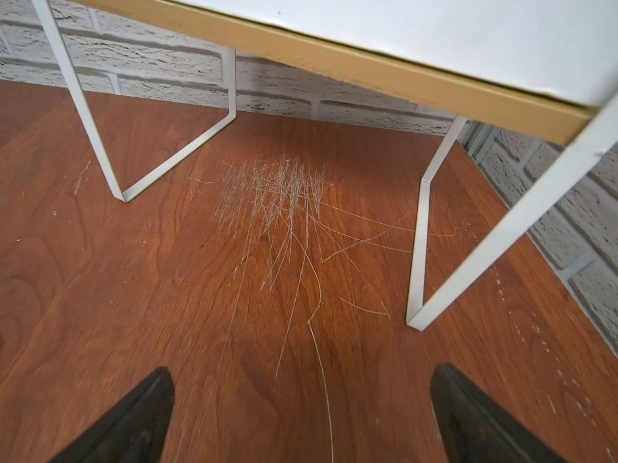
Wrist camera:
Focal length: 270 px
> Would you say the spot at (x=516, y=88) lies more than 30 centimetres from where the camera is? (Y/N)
N
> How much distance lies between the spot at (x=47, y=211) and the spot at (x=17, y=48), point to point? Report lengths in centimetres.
approx. 32.0 centimetres
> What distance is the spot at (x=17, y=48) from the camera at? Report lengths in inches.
approx. 15.0 inches
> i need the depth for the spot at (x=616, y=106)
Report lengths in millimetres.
approx. 94 millimetres
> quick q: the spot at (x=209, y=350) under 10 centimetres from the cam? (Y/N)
N
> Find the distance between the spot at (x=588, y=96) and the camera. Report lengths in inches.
approx. 4.0 inches
